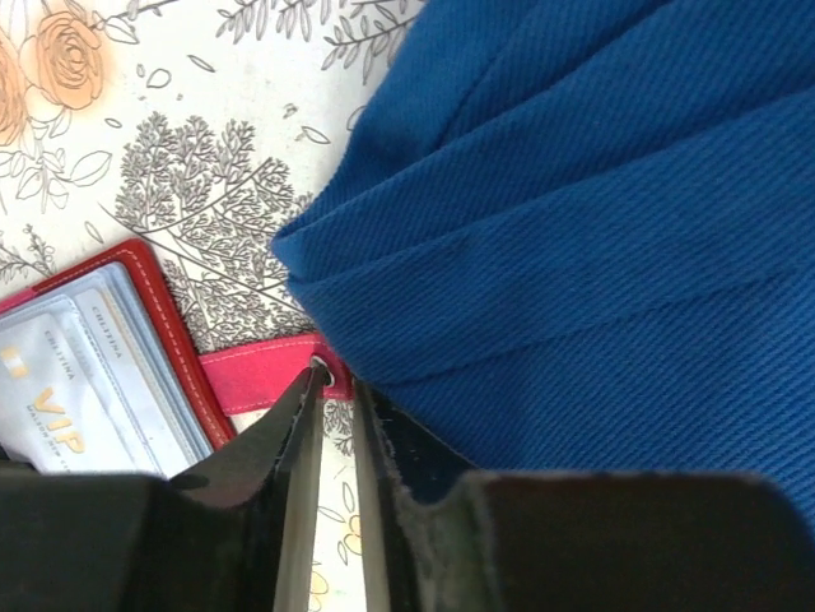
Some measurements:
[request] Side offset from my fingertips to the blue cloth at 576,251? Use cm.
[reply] It's 3.9 cm right.
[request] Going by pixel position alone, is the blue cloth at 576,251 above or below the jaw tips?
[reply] In the image, the blue cloth at 576,251 is above the jaw tips.
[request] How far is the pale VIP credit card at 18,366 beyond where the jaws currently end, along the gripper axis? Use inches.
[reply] Approximately 1.2 in.
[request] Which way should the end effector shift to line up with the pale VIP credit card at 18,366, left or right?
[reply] The pale VIP credit card at 18,366? left.
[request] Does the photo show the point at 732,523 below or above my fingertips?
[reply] The point at 732,523 appears below the fingertips in the photo.
